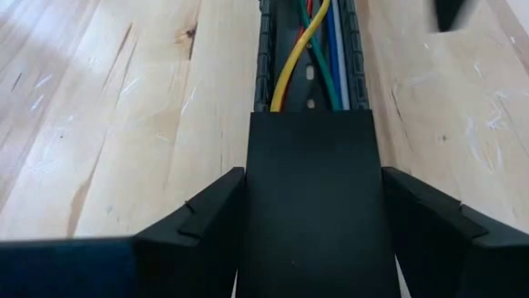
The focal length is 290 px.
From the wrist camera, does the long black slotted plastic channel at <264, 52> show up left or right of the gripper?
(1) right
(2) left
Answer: (2)
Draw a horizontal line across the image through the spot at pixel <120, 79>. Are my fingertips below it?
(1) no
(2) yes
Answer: (2)
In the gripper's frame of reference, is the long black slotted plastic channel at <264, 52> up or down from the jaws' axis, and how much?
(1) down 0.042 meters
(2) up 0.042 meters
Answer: (2)
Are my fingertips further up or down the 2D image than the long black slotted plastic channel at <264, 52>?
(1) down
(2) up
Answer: (1)
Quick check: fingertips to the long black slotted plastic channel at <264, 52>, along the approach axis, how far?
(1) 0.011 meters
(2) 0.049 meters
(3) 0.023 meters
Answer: (2)
